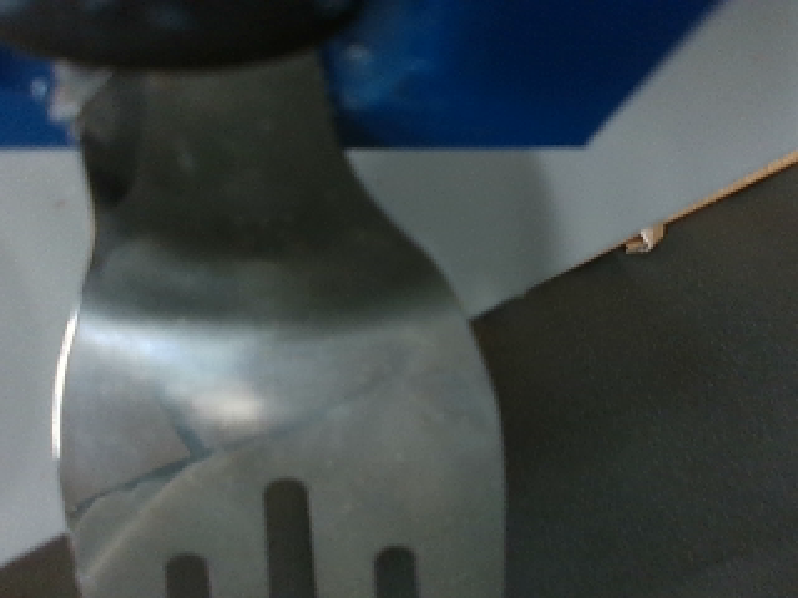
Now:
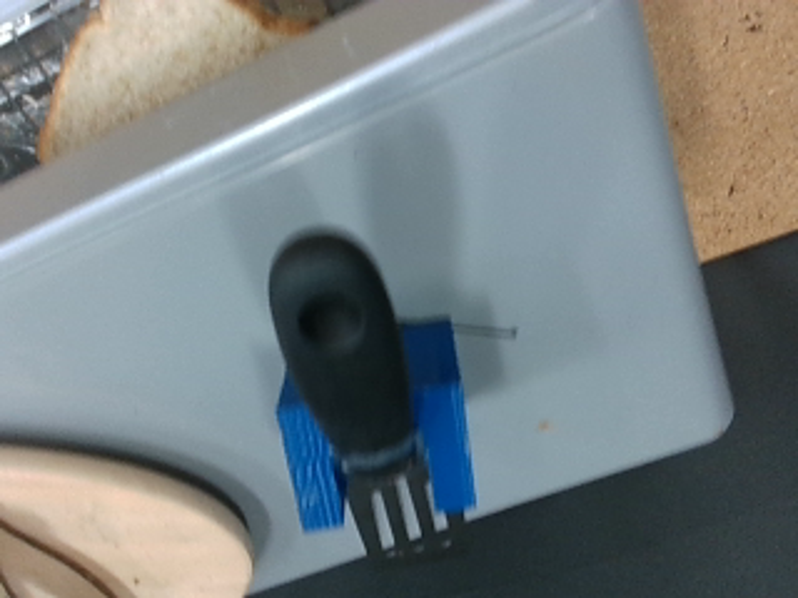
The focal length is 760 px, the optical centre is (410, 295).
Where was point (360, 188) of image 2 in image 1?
out of view
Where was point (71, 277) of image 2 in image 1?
out of view
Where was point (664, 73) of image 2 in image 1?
out of view
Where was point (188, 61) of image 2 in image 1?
out of view
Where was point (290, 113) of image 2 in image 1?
out of view
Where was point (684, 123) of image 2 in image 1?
out of view
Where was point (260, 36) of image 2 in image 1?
out of view
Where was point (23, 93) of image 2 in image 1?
out of view
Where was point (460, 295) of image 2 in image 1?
out of view
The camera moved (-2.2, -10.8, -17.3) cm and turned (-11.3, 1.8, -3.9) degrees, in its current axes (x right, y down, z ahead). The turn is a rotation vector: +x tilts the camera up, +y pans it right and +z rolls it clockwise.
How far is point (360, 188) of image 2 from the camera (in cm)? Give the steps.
Same point in image 1: out of view, so can't triangulate
Estimated depth ≈ 20.3 cm
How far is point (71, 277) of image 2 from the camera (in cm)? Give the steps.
Same point in image 1: out of view, so can't triangulate
Estimated depth ≈ 21.4 cm
